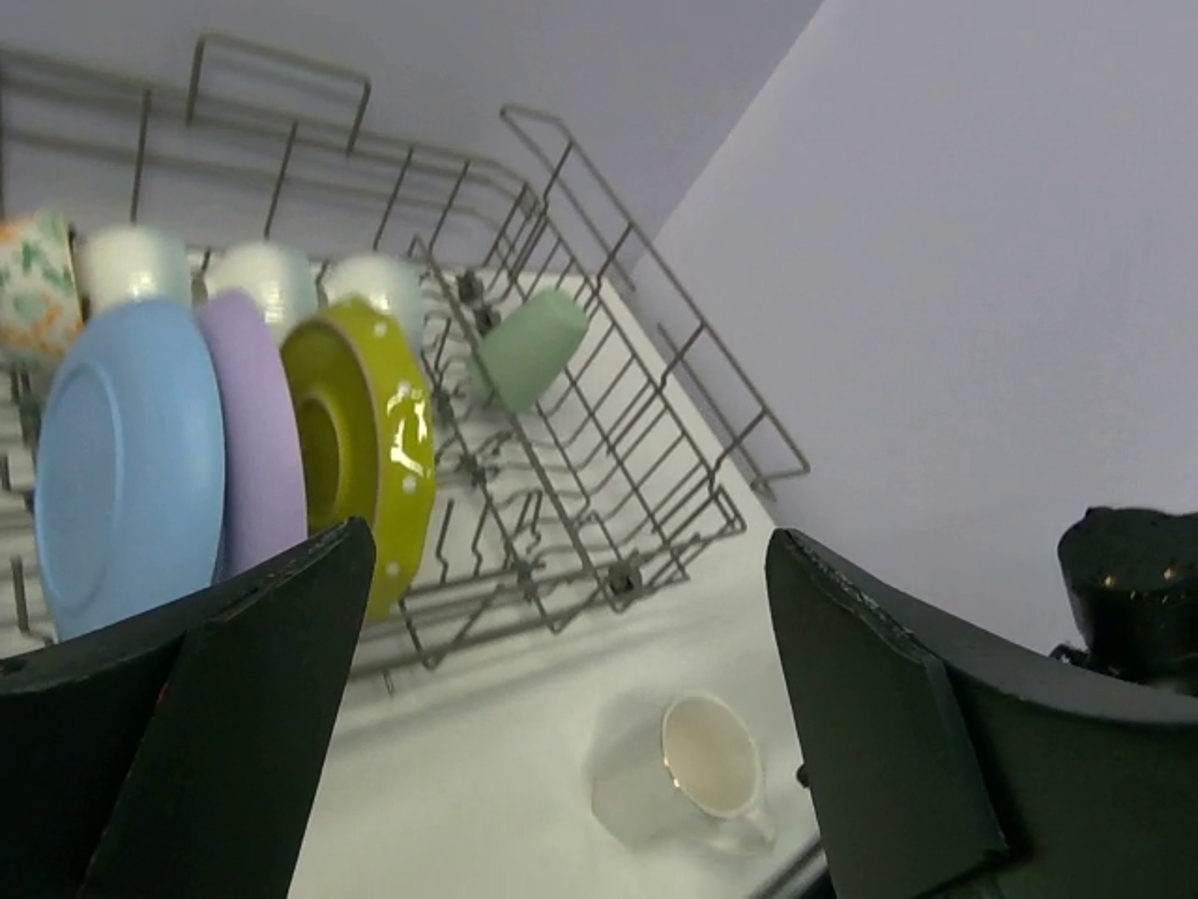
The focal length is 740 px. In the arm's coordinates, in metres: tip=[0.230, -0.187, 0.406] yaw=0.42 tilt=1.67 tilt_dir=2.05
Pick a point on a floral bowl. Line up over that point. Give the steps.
Floral bowl: at (34, 281)
Going straight down, the gripper lands: below the image
Error right in the image: about -0.230 m
Error up in the image: about 0.278 m
Image right, in the arm's axes = (cos(yaw), sin(yaw)) = (cos(0.42), sin(0.42)) = (0.913, 0.408)
Image up, in the arm's axes = (-sin(yaw), cos(yaw)) = (-0.408, 0.913)
Move = error right * image right + error up * image up = -0.230 * (0.913, 0.408) + 0.278 * (-0.408, 0.913) = (-0.323, 0.160) m
Goal = tip + move = (0.230, -0.187) + (-0.323, 0.160) = (-0.093, -0.027) m
Distance to move = sqrt((-0.323)^2 + 0.160^2) = 0.360 m
Lined up already (within 0.02 m)? 0.360 >= 0.02, so no
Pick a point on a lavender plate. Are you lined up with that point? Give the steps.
Lavender plate: at (262, 431)
Going straight down, the gripper lands: below the image
Error right in the image: about -0.073 m
Error up in the image: about 0.145 m
Image right, in the arm's axes = (cos(yaw), sin(yaw)) = (cos(0.42), sin(0.42)) = (0.913, 0.408)
Image up, in the arm's axes = (-sin(yaw), cos(yaw)) = (-0.408, 0.913)
Move = error right * image right + error up * image up = -0.073 * (0.913, 0.408) + 0.145 * (-0.408, 0.913) = (-0.126, 0.103) m
Goal = tip + move = (0.230, -0.187) + (-0.126, 0.103) = (0.104, -0.084) m
Distance to move = sqrt((-0.126)^2 + 0.103^2) = 0.163 m
Lined up (within 0.02 m)? 0.163 >= 0.02, so no
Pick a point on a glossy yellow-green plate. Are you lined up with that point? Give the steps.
Glossy yellow-green plate: at (365, 441)
Going straight down, the gripper lands: below the image
Error right in the image: about -0.027 m
Error up in the image: about 0.196 m
Image right, in the arm's axes = (cos(yaw), sin(yaw)) = (cos(0.42), sin(0.42)) = (0.913, 0.408)
Image up, in the arm's axes = (-sin(yaw), cos(yaw)) = (-0.408, 0.913)
Move = error right * image right + error up * image up = -0.027 * (0.913, 0.408) + 0.196 * (-0.408, 0.913) = (-0.105, 0.168) m
Goal = tip + move = (0.230, -0.187) + (-0.105, 0.168) = (0.125, -0.019) m
Distance to move = sqrt((-0.105)^2 + 0.168^2) = 0.198 m
Lined up (within 0.02 m)? 0.198 >= 0.02, so no
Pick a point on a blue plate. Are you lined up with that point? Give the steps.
Blue plate: at (131, 469)
Going straight down, the gripper lands: below the image
Error right in the image: about -0.116 m
Error up in the image: about 0.124 m
Image right, in the arm's axes = (cos(yaw), sin(yaw)) = (cos(0.42), sin(0.42)) = (0.913, 0.408)
Image up, in the arm's axes = (-sin(yaw), cos(yaw)) = (-0.408, 0.913)
Move = error right * image right + error up * image up = -0.116 * (0.913, 0.408) + 0.124 * (-0.408, 0.913) = (-0.157, 0.066) m
Goal = tip + move = (0.230, -0.187) + (-0.157, 0.066) = (0.073, -0.121) m
Distance to move = sqrt((-0.157)^2 + 0.066^2) = 0.170 m
Lined up (within 0.02 m)? 0.170 >= 0.02, so no
